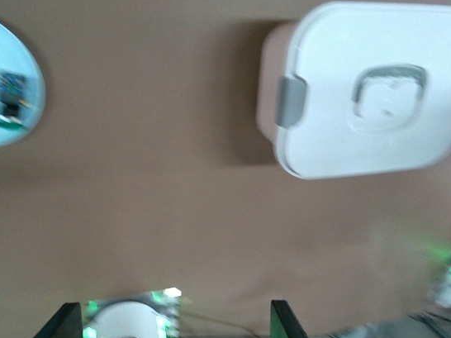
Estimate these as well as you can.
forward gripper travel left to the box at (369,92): 0.305 m
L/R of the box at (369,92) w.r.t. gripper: right
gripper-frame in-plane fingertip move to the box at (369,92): right: 0.254 m and up: 0.170 m
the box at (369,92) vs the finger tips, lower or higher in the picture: higher
